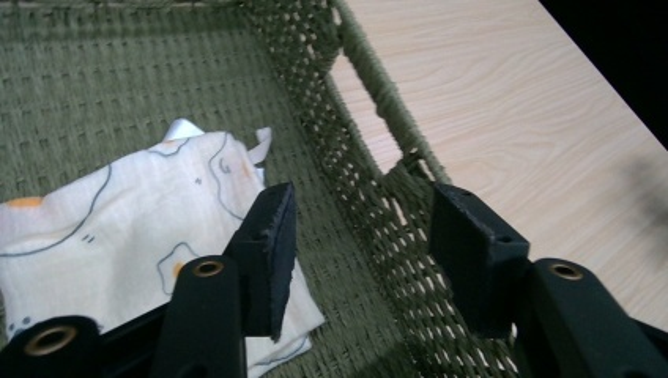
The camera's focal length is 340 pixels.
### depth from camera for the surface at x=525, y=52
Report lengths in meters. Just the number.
0.478

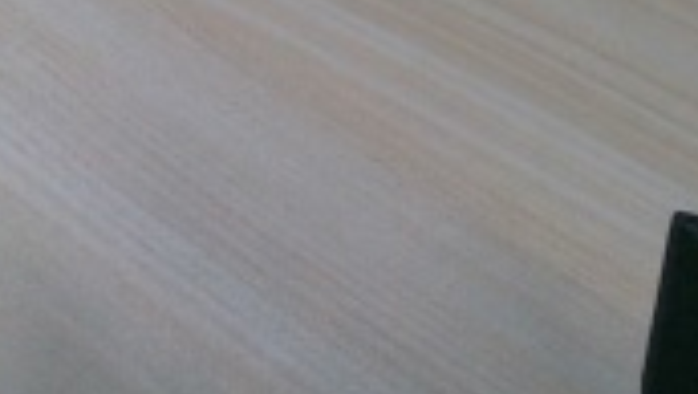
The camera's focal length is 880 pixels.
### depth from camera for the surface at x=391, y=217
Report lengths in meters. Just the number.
0.151

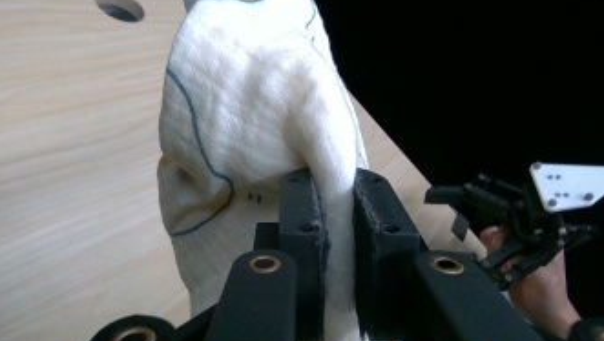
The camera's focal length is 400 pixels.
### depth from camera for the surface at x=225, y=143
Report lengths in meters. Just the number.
0.105

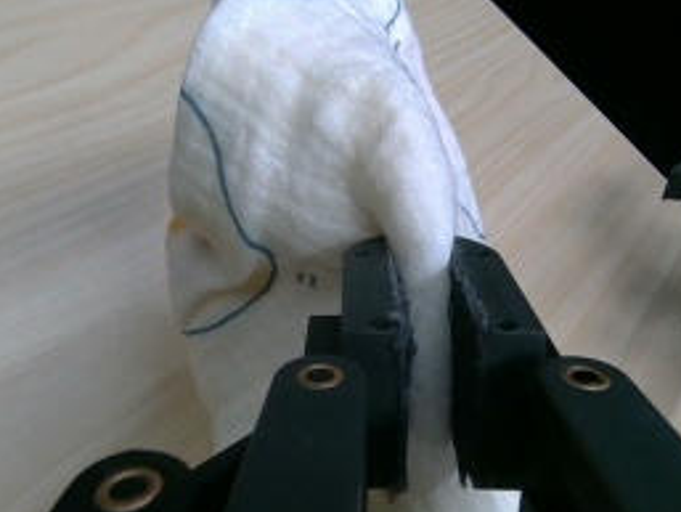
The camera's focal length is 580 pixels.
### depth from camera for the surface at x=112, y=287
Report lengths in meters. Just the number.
0.197

